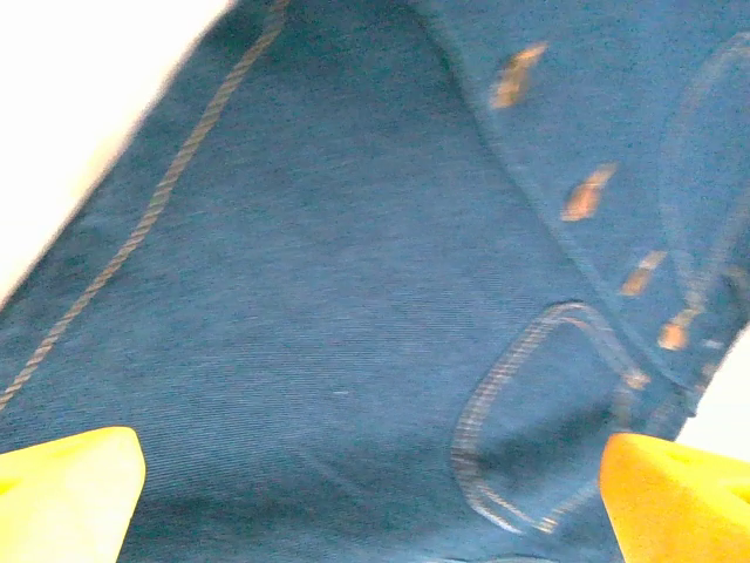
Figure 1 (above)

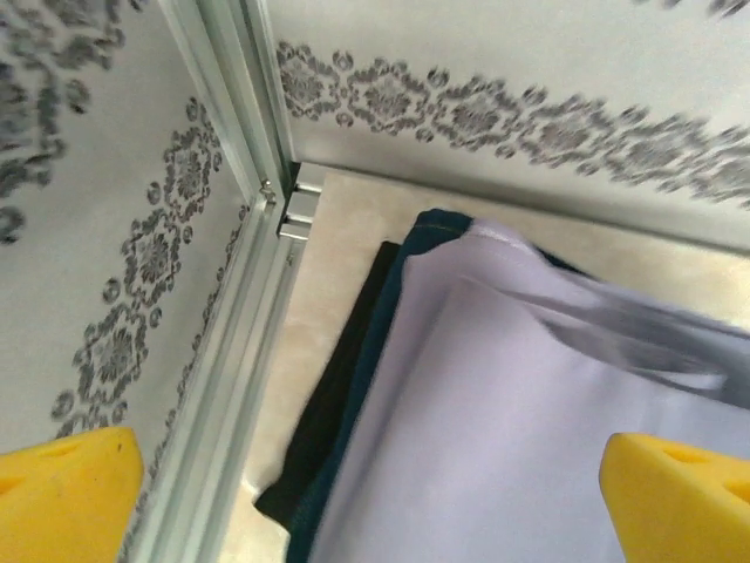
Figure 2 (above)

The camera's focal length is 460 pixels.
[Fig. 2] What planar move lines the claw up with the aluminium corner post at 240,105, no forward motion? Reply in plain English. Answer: Needs 8.6 centimetres to the left and 4.5 centimetres up to point at the aluminium corner post at 240,105.
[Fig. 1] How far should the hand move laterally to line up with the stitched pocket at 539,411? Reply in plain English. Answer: 9.8 centimetres to the right to line up with the stitched pocket at 539,411.
